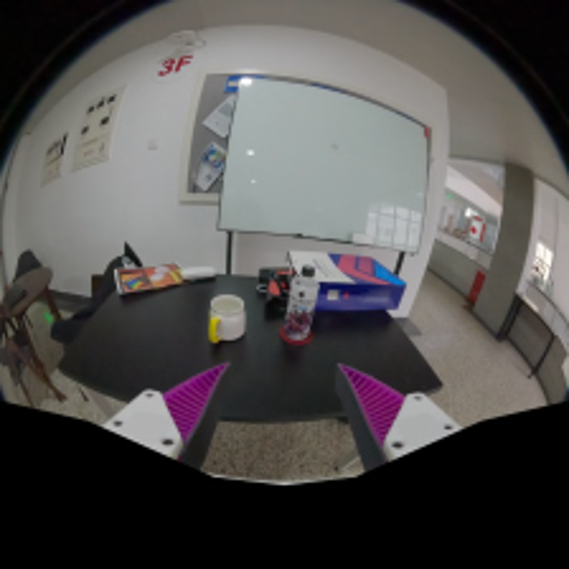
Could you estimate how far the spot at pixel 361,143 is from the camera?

I'd estimate 38.9 inches.

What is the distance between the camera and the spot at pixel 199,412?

3.6 inches.

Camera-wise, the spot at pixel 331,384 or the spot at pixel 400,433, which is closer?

The spot at pixel 400,433 is in front.

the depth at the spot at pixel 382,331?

That's 25.6 inches.

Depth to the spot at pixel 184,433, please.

Maybe 2.8 inches.

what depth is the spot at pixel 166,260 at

Close to 61.1 inches.

